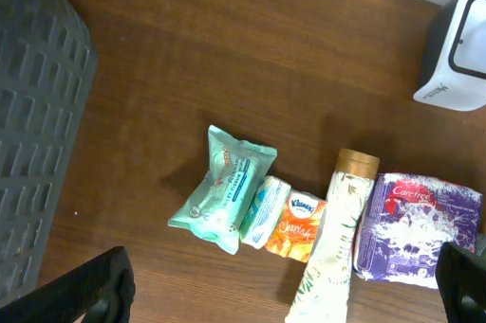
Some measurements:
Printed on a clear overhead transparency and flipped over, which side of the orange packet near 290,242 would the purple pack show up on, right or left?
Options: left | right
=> left
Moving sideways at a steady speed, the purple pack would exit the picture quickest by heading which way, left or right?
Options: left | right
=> right
